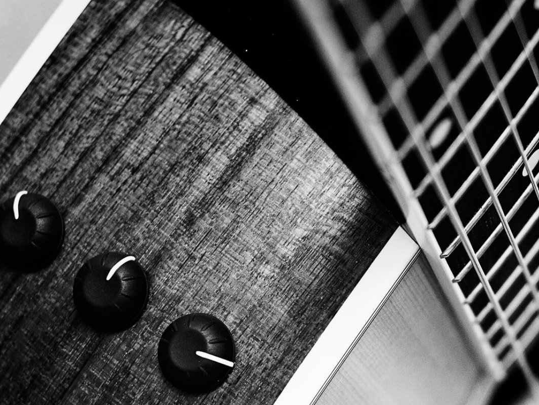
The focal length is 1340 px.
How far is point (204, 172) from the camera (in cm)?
29.3
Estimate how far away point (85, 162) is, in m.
0.296
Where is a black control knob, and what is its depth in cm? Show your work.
Position in the image: (27, 232)
Edge pixels: (25, 270), (29, 192)
Apparent size = √((29 - 25)² + (270 - 192)²) = 78 px
Actual size ≈ 1.7 cm
Depth = focal length × actual size / apparent size = 1340 × 1.7 / 78 = 29.2 cm
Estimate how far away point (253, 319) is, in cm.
29.3
